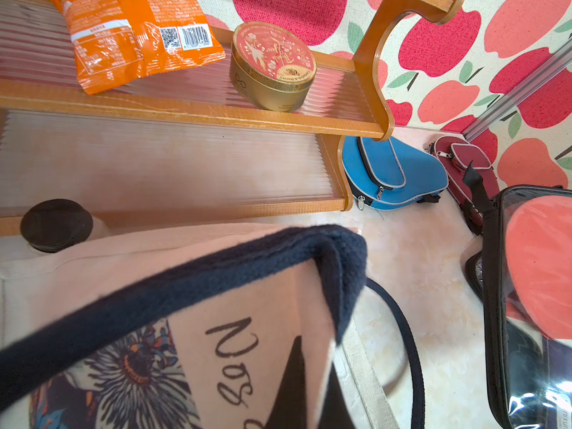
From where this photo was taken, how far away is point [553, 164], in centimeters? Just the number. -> 57.5
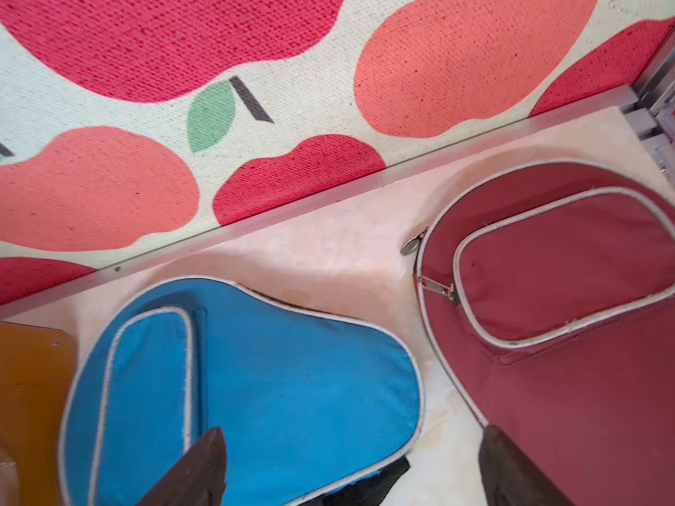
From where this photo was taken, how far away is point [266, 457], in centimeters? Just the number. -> 22.3
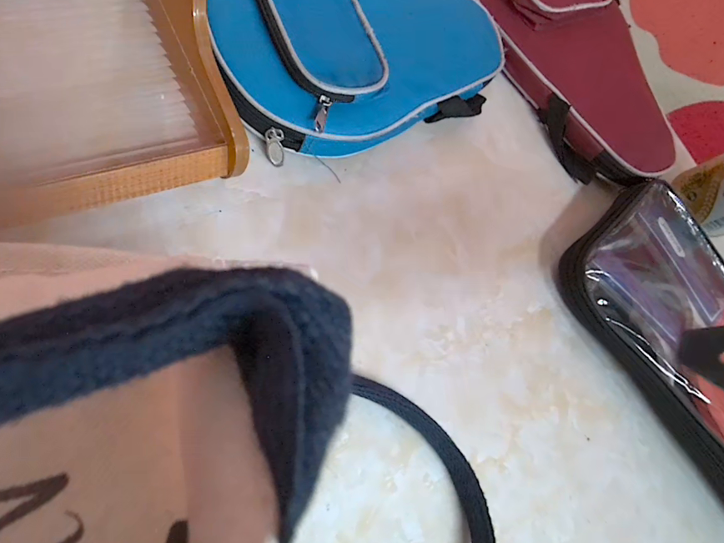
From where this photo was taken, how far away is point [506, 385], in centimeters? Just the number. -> 45.8
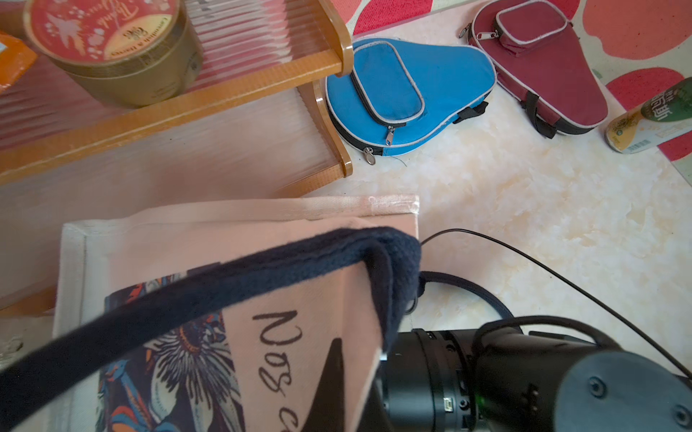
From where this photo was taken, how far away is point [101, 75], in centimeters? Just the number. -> 16.1
